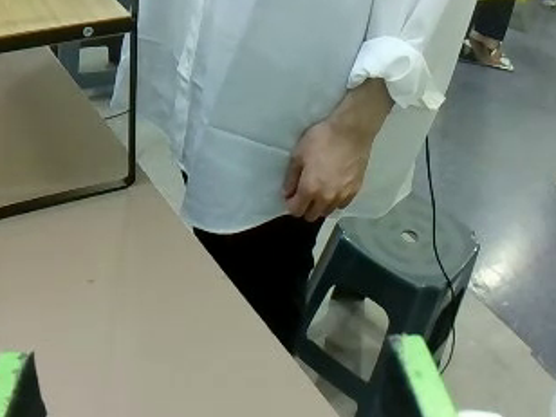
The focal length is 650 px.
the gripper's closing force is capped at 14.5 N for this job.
Q: I need the actual distance from pixel (250, 98) to the dark stool at (383, 257), not the on-screen one. Report lengths in m.
A: 0.65 meters
Q: What's the distance to pixel (250, 98) from the camera position? Report lengths in m.
A: Its depth is about 0.71 meters.
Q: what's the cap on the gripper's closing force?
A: 14.5 N
Q: Roughly how far is pixel (470, 244) from pixel (513, 333) in the actual scene? Report lengths in m.
A: Estimated: 0.51 meters.
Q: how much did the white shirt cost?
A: i can't tell the price of the shirt from a photo.
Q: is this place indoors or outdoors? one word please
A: indoors
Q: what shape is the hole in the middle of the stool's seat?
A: a small oval
